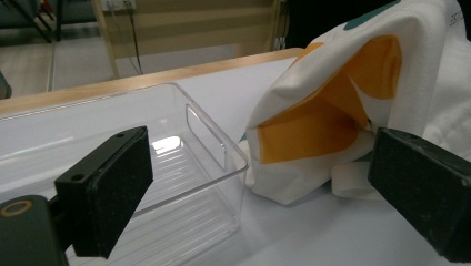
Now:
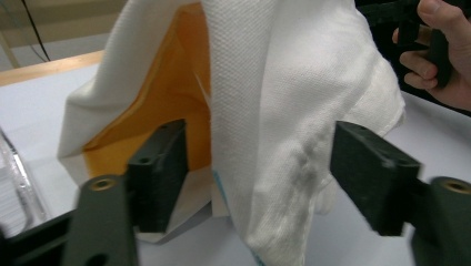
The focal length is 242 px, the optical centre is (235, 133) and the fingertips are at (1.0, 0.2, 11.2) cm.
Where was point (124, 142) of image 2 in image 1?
[279, 125]
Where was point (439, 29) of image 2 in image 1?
out of view
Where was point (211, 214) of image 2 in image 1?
[330, 190]
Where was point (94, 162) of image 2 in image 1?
[263, 135]
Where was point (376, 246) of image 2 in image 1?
out of view
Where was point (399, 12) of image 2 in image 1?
out of view
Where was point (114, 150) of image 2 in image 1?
[273, 130]
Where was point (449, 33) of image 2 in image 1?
out of view
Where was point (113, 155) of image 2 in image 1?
[272, 133]
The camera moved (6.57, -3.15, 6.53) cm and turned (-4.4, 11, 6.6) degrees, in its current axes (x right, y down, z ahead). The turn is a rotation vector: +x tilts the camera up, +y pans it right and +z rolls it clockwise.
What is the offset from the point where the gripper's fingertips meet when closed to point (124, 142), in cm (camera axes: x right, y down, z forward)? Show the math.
In image 1: (279, 125)
Lens distortion: small
Corrected for the turn = (279, 125) rotated by (4.4, -11, -6.6) degrees = (230, 104)
Parallax in x = 230 - 124 = 106 px
Pixels from centre = 230 - 235 = -5 px
Depth = (focal length * move right - pixels from centre * move ahead) / parallax = (242 * 6.57 - (-5) * 6.53) / 106 = (1589.94 - (-32.65)) / 106 = 1622.59 / 106 = 15.3 cm
Right of the camera = (x - centre x) * depth / focal length = (124 - 235) * 15.3 / 242 = -7.0 cm
Down from the camera = (y - centre y) * depth / focal length = (142 - 133) * 15.3 / 242 = 0.6 cm
Offset = (right, down, depth) - fingertips = (-7.0, 0.6, 15.3) - (1.0, 0.2, 11.2) = (-8.0, 0.4, 4.1) cm
Between the fingers? no
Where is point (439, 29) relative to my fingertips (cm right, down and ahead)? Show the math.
In image 1: out of view, so can't triangulate
Estimated depth ≈ 23.8 cm
Right of the camera ≈ 20.3 cm
Down from the camera ≈ -10.3 cm
Offset = (right, down, depth) - fingertips = (20.3, -10.3, 23.8) - (1.0, 0.2, 11.2) = (19.3, -10.5, 12.6) cm
Between the fingers? no
